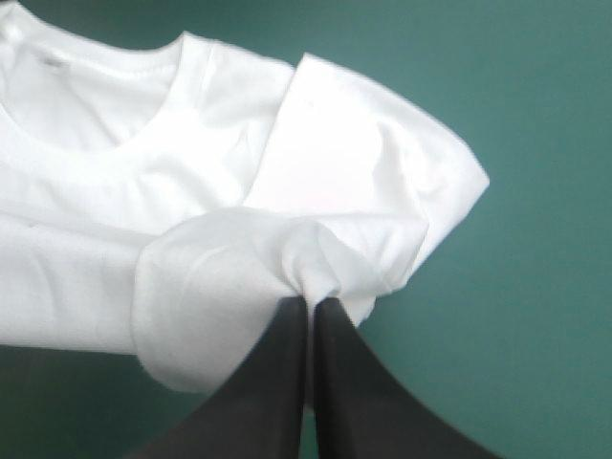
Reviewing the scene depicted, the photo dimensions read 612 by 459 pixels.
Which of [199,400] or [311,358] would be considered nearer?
[311,358]

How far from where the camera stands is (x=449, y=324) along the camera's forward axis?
0.29 metres

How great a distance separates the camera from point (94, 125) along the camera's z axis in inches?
12.13

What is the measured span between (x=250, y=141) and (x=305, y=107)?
42 mm

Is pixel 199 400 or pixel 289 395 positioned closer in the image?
pixel 289 395

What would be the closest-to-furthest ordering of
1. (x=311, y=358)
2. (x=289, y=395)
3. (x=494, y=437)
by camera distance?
(x=289, y=395)
(x=311, y=358)
(x=494, y=437)

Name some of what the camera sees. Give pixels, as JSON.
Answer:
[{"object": "T-shirt", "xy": [239, 201]}]

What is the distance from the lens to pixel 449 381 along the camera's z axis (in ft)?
0.94

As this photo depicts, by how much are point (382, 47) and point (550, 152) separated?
132mm

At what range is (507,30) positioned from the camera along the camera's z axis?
0.33 metres

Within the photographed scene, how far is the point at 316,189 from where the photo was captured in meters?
0.29

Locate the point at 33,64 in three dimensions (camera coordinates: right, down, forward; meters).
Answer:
(-0.181, -0.096, 0.319)

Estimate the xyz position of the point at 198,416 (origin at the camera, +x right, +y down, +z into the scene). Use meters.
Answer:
(-0.015, 0.030, 0.069)

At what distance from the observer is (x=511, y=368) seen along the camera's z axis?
285 millimetres

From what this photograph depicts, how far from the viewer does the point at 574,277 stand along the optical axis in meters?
0.29

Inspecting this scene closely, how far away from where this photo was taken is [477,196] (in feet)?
0.99

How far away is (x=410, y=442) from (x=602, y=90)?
0.33 m

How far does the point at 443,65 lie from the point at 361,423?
300 millimetres
